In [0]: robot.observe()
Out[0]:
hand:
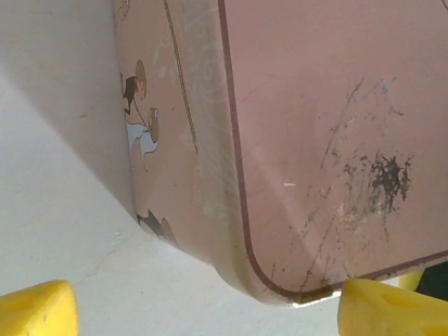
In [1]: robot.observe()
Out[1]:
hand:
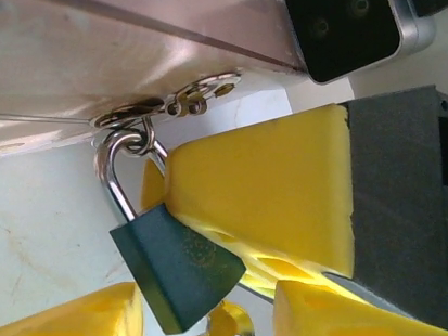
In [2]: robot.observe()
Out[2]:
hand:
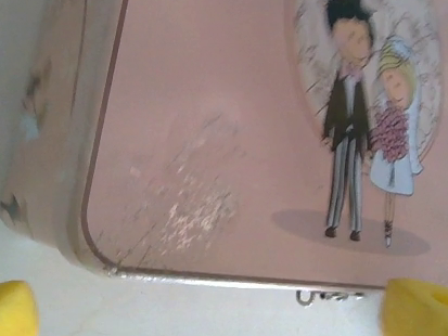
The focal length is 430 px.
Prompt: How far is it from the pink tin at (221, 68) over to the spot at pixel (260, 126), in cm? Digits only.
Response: 2.4

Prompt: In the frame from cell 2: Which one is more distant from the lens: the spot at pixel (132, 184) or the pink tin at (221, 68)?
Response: pink tin at (221, 68)

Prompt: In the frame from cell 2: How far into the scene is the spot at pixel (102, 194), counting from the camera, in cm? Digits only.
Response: 10.7

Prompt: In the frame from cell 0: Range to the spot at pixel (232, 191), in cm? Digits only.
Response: 9.1

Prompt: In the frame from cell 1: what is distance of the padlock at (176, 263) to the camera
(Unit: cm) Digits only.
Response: 9.1

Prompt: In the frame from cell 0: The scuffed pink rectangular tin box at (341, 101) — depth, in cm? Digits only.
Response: 10.2

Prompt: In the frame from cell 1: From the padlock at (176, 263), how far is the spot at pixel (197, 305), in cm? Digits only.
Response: 1.1

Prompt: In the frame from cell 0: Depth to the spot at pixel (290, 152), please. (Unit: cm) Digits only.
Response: 9.6

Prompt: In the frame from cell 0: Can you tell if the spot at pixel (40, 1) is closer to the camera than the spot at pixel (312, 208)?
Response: no

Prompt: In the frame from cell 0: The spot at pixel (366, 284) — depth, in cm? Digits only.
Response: 8.8

